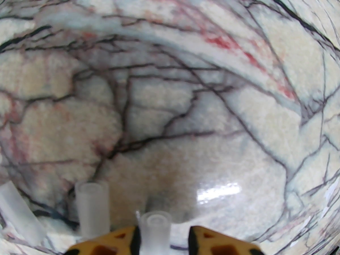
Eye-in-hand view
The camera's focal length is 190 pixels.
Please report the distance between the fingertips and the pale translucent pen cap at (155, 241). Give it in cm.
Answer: 1.3 cm.
